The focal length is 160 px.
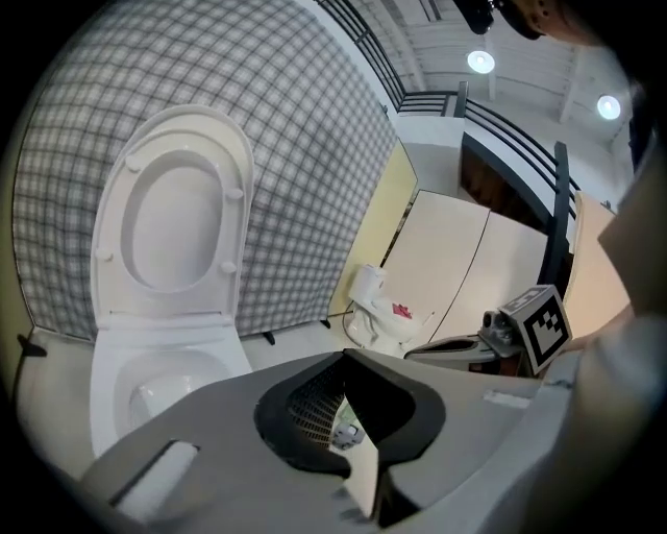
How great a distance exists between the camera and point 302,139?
591 millimetres

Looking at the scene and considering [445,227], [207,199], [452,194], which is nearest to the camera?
[207,199]

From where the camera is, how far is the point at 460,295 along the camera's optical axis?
1.382m

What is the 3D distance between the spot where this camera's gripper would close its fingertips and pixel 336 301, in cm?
132.5

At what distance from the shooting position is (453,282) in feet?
4.717

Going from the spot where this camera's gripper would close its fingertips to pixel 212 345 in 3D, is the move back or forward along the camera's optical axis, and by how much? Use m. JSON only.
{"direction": "forward", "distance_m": 0.205}

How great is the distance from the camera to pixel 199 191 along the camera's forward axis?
29.8 cm

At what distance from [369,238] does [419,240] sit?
74.6 centimetres

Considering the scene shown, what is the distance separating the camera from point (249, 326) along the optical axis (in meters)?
0.828

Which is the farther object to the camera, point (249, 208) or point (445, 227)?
point (445, 227)

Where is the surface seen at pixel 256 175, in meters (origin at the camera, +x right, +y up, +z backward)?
(-0.318, 0.375, -0.540)

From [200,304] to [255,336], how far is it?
705 millimetres

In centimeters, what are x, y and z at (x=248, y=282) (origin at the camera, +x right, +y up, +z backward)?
(-43.5, -6.6, -72.3)

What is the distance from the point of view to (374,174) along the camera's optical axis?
3.451 ft

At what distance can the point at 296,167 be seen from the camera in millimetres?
643

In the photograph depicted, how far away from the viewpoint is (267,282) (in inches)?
31.75

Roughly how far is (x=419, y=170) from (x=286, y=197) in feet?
8.808

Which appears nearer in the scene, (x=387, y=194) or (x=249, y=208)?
(x=249, y=208)

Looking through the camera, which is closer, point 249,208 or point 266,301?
point 249,208

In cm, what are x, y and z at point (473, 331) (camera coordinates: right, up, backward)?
(140.6, -63.8, -124.9)

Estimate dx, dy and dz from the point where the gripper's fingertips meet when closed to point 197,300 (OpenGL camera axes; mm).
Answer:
(-365, -29, -215)

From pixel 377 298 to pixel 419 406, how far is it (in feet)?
4.348

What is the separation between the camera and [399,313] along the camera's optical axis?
43.58 inches

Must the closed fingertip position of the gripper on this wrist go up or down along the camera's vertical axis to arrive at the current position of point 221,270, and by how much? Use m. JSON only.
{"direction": "up", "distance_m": 0.049}

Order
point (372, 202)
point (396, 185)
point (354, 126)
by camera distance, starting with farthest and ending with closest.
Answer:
point (396, 185), point (372, 202), point (354, 126)

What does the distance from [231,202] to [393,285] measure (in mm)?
1787

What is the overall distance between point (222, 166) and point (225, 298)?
342mm
